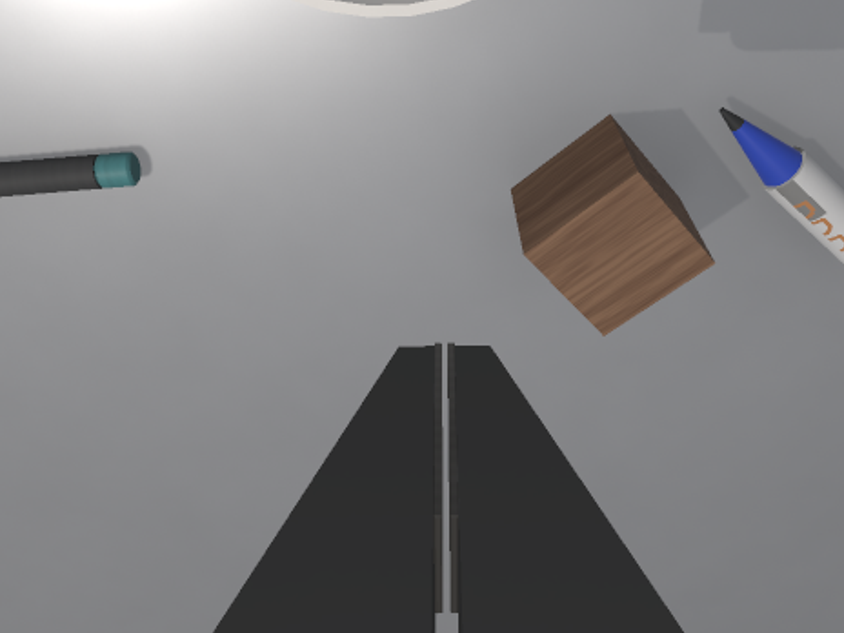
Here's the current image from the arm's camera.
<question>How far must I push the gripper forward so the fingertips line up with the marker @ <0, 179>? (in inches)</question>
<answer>Approximately 5.8 in</answer>
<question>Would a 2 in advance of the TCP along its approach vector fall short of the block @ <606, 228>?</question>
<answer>Yes</answer>
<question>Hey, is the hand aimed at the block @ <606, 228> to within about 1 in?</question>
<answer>No</answer>
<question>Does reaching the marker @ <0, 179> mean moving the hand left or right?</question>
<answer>Left</answer>
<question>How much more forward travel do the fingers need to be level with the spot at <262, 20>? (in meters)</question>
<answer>Approximately 0.157 m</answer>
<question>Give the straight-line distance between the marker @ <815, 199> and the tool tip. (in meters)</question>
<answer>Approximately 0.194 m</answer>
